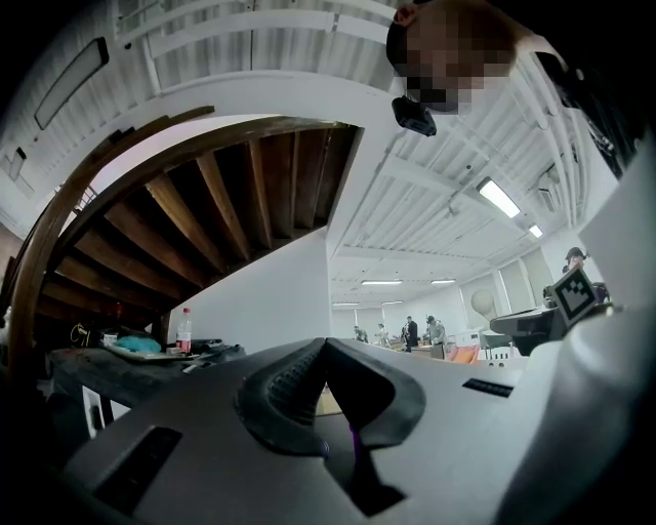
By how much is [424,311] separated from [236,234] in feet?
20.346

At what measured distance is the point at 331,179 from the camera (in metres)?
1.372

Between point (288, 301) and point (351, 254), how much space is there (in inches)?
59.95

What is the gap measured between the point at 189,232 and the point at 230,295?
0.803 meters

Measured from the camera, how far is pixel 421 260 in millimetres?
3093

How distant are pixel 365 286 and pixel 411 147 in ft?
12.028

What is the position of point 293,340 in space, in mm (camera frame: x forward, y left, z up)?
(1431, 297, -778)

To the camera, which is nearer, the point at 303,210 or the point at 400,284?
the point at 303,210

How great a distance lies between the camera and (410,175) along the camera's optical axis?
1168mm

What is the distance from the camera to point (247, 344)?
51.13 inches

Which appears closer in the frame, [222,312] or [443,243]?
[222,312]

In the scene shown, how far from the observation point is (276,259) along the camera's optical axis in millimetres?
1669

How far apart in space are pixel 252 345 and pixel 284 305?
50.3 centimetres

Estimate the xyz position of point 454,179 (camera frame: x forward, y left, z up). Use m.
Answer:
(1.355, -1.521, 0.965)

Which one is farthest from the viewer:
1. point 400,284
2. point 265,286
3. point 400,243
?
point 400,284

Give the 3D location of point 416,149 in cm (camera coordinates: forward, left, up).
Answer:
(111.3, -85.8, 105.1)

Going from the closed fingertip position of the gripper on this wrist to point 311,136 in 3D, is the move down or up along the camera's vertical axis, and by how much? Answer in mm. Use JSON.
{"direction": "up", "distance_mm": 902}

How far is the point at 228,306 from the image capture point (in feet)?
4.503

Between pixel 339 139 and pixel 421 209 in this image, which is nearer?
pixel 339 139

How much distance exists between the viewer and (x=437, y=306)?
4.855m

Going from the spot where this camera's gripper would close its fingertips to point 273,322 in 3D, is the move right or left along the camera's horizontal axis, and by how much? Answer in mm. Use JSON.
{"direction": "left", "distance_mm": 507}

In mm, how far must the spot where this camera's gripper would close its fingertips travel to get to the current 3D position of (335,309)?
5503

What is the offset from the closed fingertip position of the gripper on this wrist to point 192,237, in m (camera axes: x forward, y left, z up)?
(0.743, 0.891, 0.225)

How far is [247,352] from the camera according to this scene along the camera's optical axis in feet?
4.164

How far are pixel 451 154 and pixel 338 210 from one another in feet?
4.320

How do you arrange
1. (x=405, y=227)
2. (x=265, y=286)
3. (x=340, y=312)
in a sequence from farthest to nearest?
(x=340, y=312), (x=405, y=227), (x=265, y=286)

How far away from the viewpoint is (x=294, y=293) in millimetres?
1603
